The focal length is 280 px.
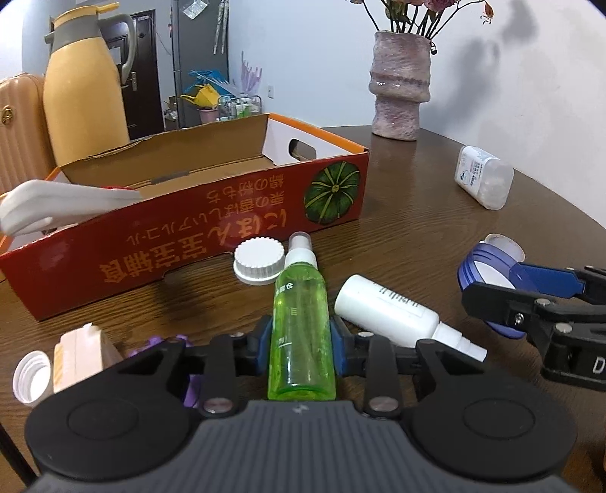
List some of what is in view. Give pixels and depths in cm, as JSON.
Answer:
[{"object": "cream block", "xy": [81, 353], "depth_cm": 10.4}, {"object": "yellow jug", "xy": [83, 91], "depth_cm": 26.5}, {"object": "red cardboard box", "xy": [189, 243], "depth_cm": 19.9}, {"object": "green spray bottle", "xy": [301, 315], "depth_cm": 13.3}, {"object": "white ribbed cap", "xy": [258, 261], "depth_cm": 20.2}, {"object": "white bottle", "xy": [390, 317], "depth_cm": 14.7}]

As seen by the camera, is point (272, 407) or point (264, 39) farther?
point (264, 39)

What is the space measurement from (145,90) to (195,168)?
171.78 inches

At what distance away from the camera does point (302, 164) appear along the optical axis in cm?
20.7

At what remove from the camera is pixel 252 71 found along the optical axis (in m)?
1.830

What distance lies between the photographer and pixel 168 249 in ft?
0.628

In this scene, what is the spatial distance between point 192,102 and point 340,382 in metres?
2.888

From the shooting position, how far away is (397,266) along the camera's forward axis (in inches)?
8.79

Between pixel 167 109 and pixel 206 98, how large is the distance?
1675mm

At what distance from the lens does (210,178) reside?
14.34 inches

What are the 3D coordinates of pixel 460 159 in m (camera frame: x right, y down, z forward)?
(0.228, -0.134, 0.345)

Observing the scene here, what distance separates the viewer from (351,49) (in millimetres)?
887

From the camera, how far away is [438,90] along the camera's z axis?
0.619 meters

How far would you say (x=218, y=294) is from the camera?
196 mm

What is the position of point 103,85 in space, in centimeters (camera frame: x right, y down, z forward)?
(-29.5, -24.9, 28.8)

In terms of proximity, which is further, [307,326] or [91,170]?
[91,170]

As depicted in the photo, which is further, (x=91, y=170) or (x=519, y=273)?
(x=91, y=170)

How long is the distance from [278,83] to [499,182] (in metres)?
1.611
